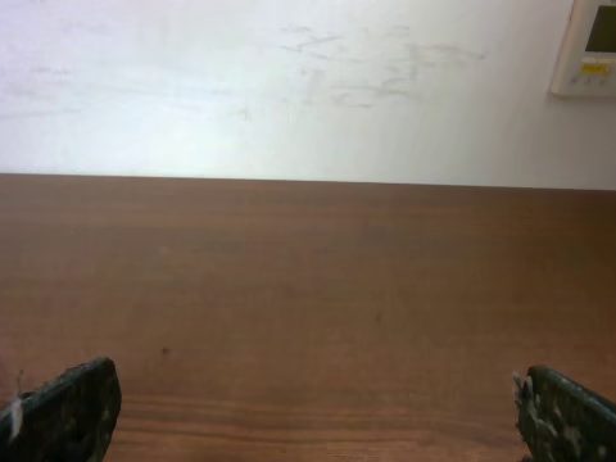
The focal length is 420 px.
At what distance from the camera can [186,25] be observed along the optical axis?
20.80 inches

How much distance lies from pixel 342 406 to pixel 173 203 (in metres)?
0.37

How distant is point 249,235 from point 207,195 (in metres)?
0.13

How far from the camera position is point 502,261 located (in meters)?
0.45

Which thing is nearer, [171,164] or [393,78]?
[393,78]

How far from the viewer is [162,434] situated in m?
0.27

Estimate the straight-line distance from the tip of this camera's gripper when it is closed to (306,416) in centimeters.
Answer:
20.5

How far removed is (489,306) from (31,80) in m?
0.63

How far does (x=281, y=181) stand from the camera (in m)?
0.62

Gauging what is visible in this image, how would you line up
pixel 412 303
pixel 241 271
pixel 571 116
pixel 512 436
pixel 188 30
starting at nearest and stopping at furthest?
pixel 512 436
pixel 412 303
pixel 241 271
pixel 188 30
pixel 571 116

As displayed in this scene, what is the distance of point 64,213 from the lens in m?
0.53

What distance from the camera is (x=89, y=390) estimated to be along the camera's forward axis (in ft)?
0.28

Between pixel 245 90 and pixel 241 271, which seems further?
pixel 245 90

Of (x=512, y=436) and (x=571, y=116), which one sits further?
(x=571, y=116)

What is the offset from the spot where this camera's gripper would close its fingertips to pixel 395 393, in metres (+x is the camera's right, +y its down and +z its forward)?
(0.060, 0.082, 0.201)

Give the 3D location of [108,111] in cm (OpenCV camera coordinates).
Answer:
(-27.6, -16.7, 58.6)

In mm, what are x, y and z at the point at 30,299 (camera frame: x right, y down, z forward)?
(-248, 62, 380)

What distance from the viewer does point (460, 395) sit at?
11.56 inches

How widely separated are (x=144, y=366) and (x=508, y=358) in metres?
0.28

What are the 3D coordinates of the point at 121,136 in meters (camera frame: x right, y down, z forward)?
(-0.266, -0.135, 0.603)

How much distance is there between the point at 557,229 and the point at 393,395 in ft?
1.16

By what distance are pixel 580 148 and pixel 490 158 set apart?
13.1 centimetres

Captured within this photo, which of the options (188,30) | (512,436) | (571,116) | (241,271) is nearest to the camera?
(512,436)

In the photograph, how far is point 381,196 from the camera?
585 millimetres

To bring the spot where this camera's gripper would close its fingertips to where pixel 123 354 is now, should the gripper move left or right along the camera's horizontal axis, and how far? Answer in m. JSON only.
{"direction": "left", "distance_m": 0.145}

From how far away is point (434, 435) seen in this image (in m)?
0.27

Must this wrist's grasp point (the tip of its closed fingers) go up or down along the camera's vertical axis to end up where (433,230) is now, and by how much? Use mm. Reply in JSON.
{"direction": "up", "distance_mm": 35}
